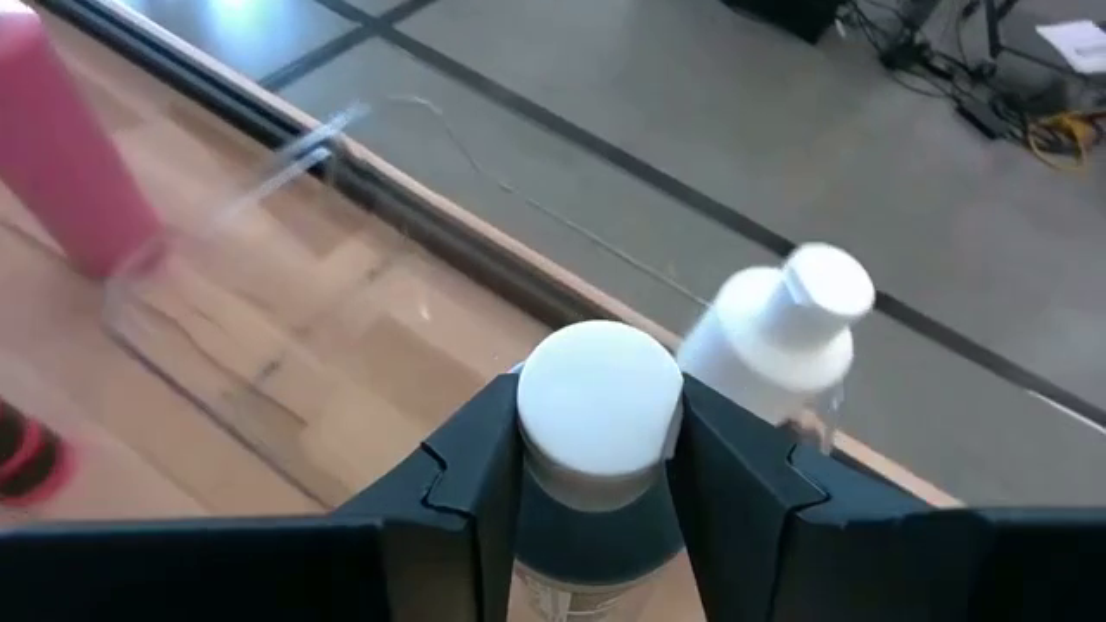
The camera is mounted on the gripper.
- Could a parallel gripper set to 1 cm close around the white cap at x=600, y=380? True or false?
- False.
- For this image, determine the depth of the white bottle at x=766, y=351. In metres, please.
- 0.183 m.
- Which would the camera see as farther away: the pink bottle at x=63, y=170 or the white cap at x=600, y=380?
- The pink bottle.
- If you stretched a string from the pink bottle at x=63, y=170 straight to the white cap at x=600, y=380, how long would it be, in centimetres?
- 29.5 cm.
